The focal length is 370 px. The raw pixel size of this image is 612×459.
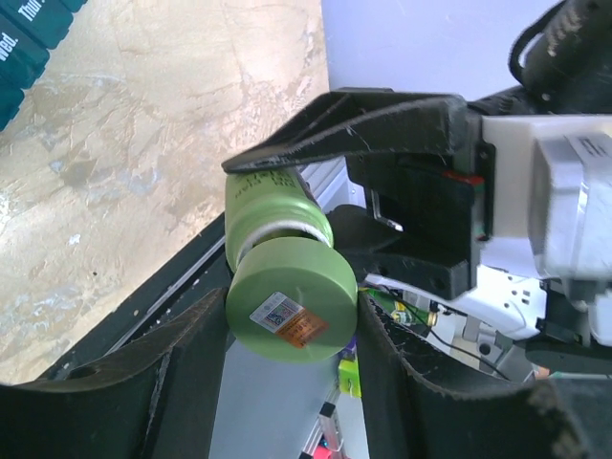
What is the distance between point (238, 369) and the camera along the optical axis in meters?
0.477

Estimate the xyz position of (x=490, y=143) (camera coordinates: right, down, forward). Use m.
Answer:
(0.078, -0.039, 0.162)

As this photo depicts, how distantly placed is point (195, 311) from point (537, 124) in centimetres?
14.4

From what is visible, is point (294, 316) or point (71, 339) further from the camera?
point (71, 339)

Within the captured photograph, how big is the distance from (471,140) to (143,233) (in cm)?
27.4

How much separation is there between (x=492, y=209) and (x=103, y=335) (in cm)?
31.6

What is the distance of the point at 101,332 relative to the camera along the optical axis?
31.5cm

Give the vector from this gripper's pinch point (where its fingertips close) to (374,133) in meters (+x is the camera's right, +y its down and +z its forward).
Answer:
(0.036, -0.069, 0.021)

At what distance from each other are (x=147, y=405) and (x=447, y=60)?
61.5 cm

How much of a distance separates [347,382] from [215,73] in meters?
0.696

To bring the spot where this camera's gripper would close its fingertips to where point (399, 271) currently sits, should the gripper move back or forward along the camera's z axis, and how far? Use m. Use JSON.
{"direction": "forward", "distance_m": 0.052}

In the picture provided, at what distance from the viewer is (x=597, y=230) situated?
121mm

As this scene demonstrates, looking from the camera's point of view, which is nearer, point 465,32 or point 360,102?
point 360,102

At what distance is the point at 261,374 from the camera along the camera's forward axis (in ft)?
1.738

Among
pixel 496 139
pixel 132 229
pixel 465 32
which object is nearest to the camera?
pixel 496 139

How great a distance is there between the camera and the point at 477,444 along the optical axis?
4.9cm

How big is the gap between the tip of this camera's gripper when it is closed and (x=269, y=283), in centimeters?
2.1

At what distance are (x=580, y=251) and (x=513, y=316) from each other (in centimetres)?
32.1

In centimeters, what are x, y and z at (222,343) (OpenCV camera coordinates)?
(-3.2, 4.0, 13.2)

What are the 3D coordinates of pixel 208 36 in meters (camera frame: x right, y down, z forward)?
(-0.099, -0.188, 0.354)

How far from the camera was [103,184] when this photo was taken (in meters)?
0.283

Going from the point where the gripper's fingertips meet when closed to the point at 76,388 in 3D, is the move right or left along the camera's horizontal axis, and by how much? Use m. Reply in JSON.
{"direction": "left", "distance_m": 0.025}

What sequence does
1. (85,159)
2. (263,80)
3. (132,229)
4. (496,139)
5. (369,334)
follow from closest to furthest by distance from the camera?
(369,334) → (496,139) → (85,159) → (132,229) → (263,80)

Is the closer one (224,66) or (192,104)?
(192,104)

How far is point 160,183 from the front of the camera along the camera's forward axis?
0.331 metres

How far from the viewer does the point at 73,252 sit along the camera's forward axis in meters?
0.270

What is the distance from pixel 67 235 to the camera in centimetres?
26.4
